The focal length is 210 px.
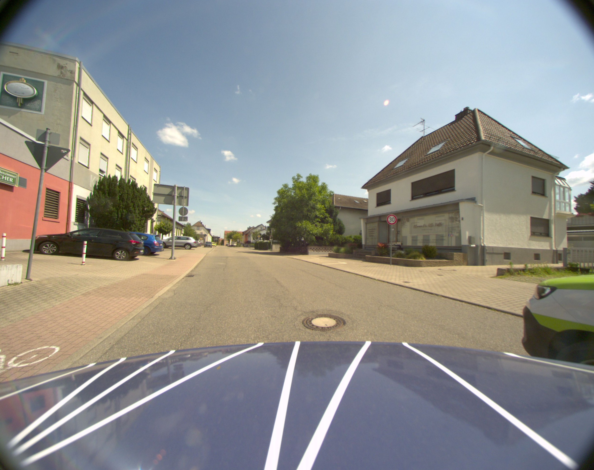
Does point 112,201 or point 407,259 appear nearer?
point 407,259

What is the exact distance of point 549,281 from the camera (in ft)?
25.3

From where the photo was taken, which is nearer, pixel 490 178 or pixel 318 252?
pixel 490 178

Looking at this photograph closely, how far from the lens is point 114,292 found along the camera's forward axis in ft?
19.1

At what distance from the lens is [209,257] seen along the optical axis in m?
16.9

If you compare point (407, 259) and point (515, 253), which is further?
point (515, 253)

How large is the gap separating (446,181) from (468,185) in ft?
5.20

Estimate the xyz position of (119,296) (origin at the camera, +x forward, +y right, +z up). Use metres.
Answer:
(5.53, -4.75, -1.56)

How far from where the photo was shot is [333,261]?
16074 mm

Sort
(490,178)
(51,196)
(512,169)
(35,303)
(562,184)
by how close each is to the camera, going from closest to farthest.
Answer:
(35,303) → (51,196) → (490,178) → (512,169) → (562,184)

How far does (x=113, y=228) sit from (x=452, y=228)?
73.7 ft

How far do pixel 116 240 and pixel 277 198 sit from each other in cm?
1828

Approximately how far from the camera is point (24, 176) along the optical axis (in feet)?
31.2

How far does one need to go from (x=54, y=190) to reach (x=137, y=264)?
6.11 metres

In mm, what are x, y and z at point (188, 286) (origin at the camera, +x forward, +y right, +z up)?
(7433, -3913, -1747)

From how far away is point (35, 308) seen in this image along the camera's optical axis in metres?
4.31

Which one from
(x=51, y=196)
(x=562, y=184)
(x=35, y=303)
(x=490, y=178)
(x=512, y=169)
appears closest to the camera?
(x=35, y=303)

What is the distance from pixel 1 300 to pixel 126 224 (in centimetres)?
1173

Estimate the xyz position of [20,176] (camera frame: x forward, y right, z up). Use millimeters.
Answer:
(9353, -12451, 2717)

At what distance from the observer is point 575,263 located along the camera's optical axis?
33.7 feet

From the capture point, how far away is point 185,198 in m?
13.7

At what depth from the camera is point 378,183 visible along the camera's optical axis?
2027 centimetres

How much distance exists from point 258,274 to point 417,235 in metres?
12.7
